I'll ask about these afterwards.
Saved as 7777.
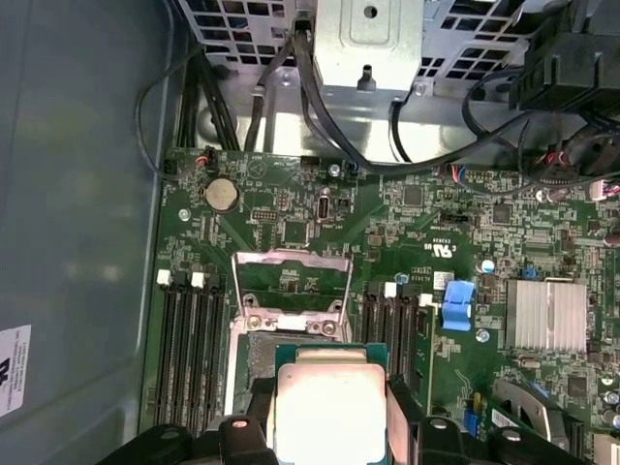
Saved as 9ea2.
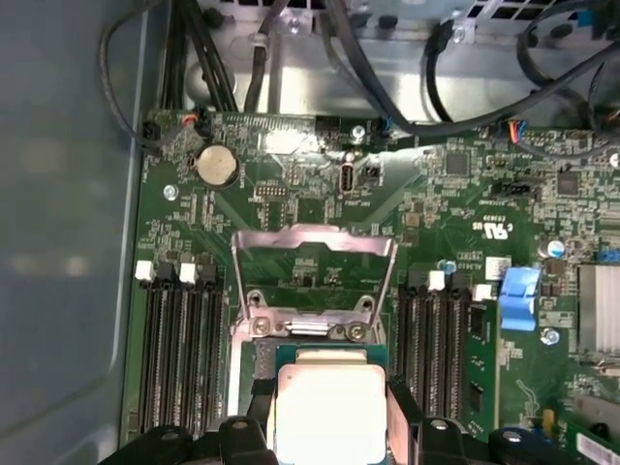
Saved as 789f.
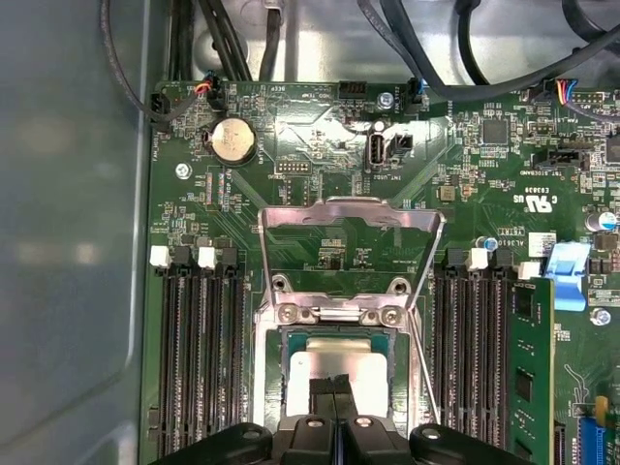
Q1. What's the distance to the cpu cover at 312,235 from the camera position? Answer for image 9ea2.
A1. 14.0 cm.

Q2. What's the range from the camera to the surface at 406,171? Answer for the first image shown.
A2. 24.1 cm.

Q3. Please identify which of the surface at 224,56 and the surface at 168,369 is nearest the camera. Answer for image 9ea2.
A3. The surface at 168,369.

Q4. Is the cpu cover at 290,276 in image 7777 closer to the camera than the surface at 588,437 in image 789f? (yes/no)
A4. No.

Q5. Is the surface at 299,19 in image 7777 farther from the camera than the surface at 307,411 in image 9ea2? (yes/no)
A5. Yes.

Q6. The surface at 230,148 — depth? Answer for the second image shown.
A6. 19.3 cm.

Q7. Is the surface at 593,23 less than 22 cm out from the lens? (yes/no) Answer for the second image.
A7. Yes.

